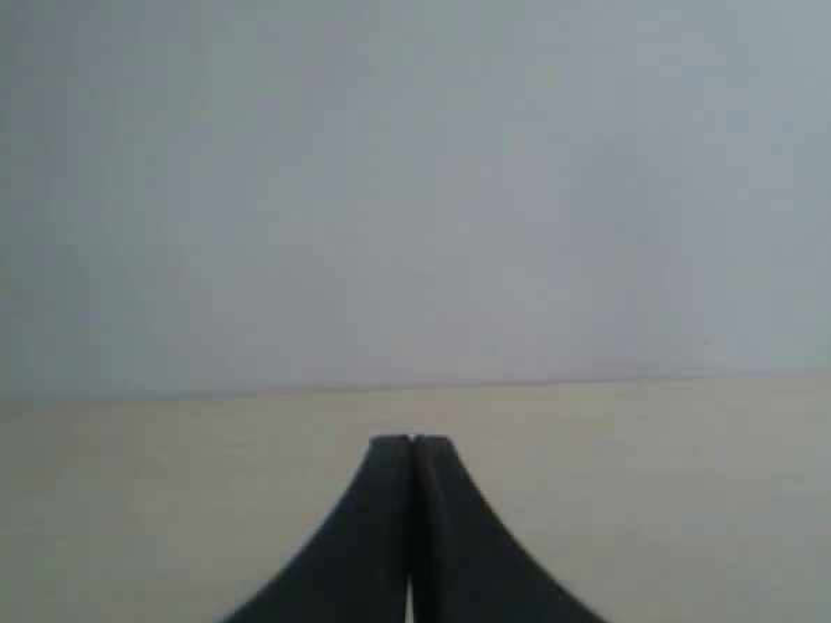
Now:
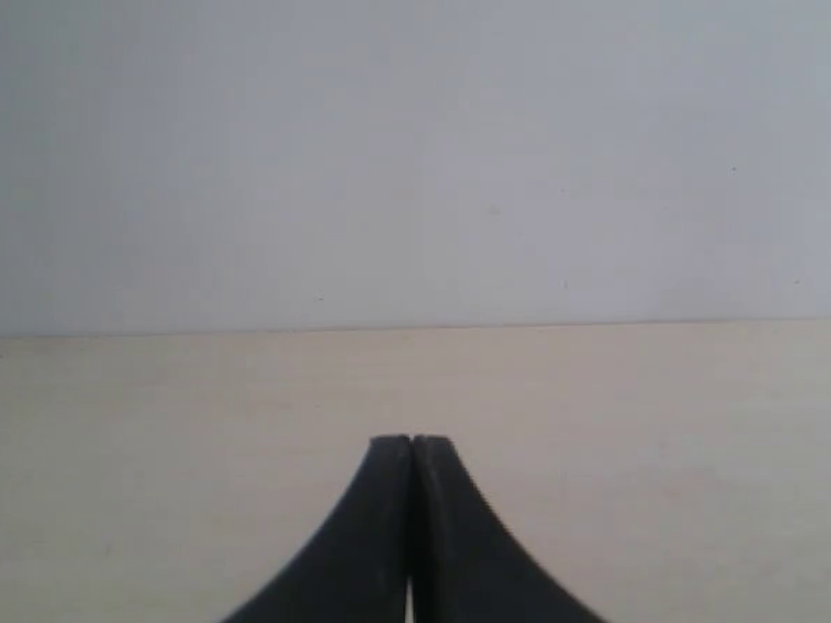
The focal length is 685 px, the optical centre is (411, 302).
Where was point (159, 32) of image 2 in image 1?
[99, 107]
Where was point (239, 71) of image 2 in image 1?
[179, 145]
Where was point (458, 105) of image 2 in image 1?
[393, 179]
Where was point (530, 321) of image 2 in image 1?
[463, 381]
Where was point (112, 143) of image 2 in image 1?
[48, 211]
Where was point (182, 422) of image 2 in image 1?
[114, 495]
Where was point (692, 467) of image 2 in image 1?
[612, 529]
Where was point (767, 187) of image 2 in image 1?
[678, 256]
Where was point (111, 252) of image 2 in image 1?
[43, 318]
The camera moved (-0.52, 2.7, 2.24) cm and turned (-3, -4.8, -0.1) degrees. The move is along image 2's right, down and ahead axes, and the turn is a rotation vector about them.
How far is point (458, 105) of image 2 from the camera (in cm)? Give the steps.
In image 1: (393, 179)
Lens distortion: small
Without the rotation = (393, 179) rotated by (3, 4.8, 0.1) degrees = (451, 141)
Disparity in y = 141 - 105 = 36 px
Pixels from centre = 141 - 302 = -161 px
Depth = (focal length * move down - pixels from centre * move ahead) / disparity = (685 * 2.7 - (-161) * 2.24) / 36 = (1849.5 - (-360.64)) / 36 = 2210.14 / 36 = 61.4 cm
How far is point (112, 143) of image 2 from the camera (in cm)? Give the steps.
In image 1: (48, 211)
Lens distortion: small
Without the rotation = (48, 211) rotated by (3, 4.8, 0.1) degrees = (116, 178)
Disparity in y = 178 - 143 = 35 px
Pixels from centre = 178 - 302 = -124 px
Depth = (focal length * move down - pixels from centre * move ahead) / disparity = (685 * 2.7 - (-124) * 2.24) / 35 = (1849.5 - (-277.76)) / 35 = 2127.26 / 35 = 60.8 cm
